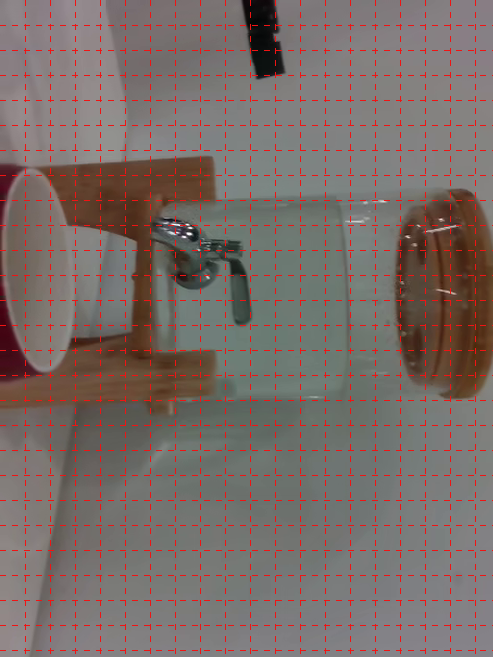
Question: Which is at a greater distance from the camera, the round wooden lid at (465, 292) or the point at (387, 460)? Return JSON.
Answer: {"value": "point at (387, 460)"}

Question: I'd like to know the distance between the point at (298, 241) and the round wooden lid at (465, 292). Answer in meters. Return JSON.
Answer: {"value_m": 0.111}

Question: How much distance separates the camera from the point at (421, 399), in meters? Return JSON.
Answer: {"value_m": 0.552}

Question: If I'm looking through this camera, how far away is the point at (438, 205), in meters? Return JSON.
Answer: {"value_m": 0.423}

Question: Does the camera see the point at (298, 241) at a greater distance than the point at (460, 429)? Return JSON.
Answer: {"value": false}

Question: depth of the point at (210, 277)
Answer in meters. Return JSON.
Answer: {"value_m": 0.401}

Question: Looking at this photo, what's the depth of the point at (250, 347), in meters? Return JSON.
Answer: {"value_m": 0.411}

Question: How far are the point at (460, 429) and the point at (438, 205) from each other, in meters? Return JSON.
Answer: {"value_m": 0.208}

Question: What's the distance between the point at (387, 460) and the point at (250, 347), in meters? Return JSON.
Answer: {"value_m": 0.185}

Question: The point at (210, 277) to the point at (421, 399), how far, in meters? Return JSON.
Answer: {"value_m": 0.253}

